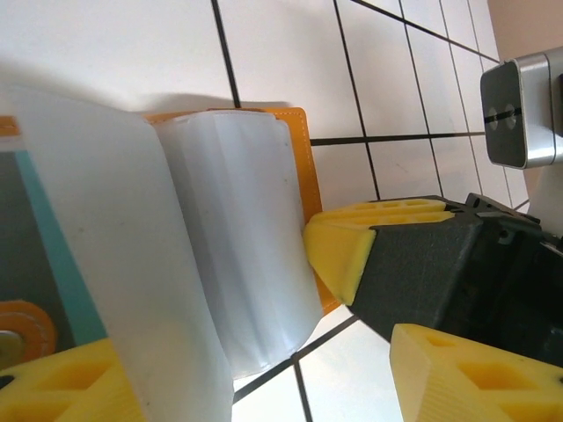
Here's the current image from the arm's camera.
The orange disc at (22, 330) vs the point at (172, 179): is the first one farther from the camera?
no
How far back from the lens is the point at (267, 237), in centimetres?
Its depth is about 13.4 centimetres.
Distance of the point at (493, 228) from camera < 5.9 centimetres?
no
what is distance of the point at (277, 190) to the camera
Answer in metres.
About 0.145 metres.
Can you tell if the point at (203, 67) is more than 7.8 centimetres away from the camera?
yes
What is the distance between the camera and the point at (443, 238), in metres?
Somewhere near 0.120 metres.
